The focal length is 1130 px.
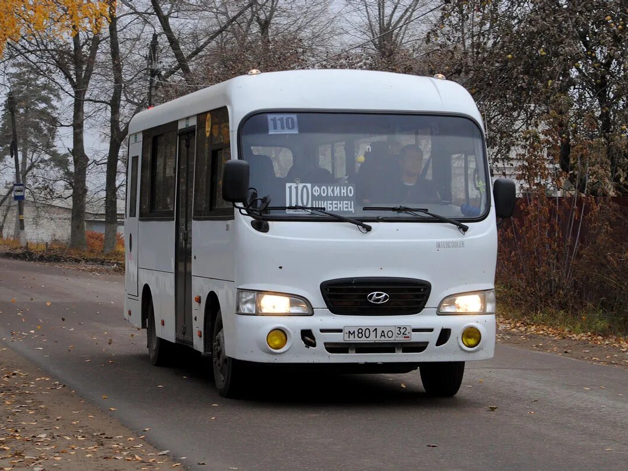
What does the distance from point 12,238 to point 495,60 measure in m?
54.5

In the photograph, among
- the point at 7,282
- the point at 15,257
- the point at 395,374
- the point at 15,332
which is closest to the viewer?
the point at 395,374

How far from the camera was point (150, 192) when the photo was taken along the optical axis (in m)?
12.5

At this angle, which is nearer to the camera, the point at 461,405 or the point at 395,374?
the point at 461,405

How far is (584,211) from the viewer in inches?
709

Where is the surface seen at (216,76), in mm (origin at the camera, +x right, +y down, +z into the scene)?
(-2826, -4633, 32896)

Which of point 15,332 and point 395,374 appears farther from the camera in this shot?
point 15,332

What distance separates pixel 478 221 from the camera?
938 cm

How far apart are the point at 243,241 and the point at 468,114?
2.31 metres

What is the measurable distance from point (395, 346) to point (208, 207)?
7.46ft

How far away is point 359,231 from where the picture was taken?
9.01m

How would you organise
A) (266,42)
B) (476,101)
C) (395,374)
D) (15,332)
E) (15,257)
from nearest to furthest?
(395,374), (15,332), (476,101), (266,42), (15,257)

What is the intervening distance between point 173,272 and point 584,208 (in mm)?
8809

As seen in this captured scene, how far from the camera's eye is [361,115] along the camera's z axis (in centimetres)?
952

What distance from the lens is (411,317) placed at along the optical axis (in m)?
8.99

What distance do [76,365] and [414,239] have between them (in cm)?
490

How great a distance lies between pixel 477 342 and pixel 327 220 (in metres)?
1.56

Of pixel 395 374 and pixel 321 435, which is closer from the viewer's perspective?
pixel 321 435

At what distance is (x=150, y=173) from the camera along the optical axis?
12.5 meters

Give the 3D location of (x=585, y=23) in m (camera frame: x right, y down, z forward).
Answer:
(4.98, -3.89, 20.72)

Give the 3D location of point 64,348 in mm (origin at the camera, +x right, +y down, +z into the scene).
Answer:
(-3101, 1408, 14061)

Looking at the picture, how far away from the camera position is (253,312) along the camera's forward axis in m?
8.90

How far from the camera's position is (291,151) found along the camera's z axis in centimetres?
927
